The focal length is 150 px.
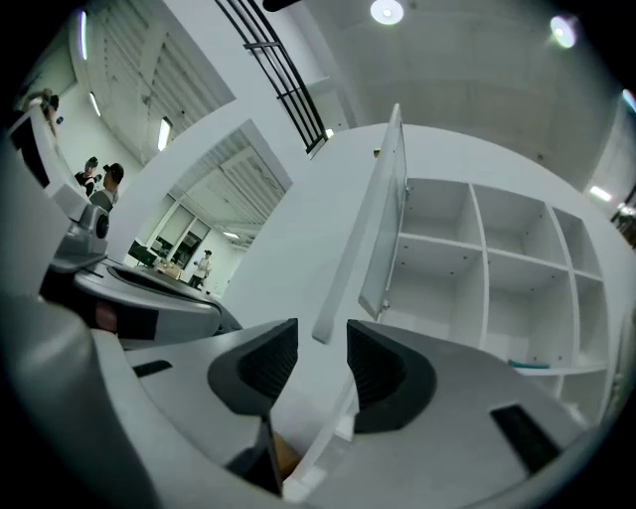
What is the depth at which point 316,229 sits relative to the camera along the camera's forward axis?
3.374 ft

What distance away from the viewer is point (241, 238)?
203.78 inches

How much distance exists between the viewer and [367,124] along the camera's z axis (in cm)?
313.8

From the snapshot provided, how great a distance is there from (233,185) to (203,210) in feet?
11.401

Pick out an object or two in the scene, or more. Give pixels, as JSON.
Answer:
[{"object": "open cabinet door", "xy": [383, 239]}]

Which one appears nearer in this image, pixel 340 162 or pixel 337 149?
pixel 340 162

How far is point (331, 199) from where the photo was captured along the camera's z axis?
1144mm

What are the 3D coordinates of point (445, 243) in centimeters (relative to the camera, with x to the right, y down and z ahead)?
(37.9, -2.0, 37.4)

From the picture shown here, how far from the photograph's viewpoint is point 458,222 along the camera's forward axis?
0.567 meters

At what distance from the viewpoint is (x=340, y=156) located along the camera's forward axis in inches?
59.91

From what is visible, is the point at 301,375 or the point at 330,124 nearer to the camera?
the point at 301,375

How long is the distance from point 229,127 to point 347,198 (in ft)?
3.626

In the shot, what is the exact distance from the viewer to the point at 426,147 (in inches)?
41.18

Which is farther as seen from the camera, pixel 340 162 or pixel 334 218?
pixel 340 162

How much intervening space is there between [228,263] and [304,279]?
6.639m

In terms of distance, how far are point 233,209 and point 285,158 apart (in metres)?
2.914

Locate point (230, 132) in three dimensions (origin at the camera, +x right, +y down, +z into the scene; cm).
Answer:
(-71.9, -94.0, 91.9)

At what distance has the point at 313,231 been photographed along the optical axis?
1.031 m
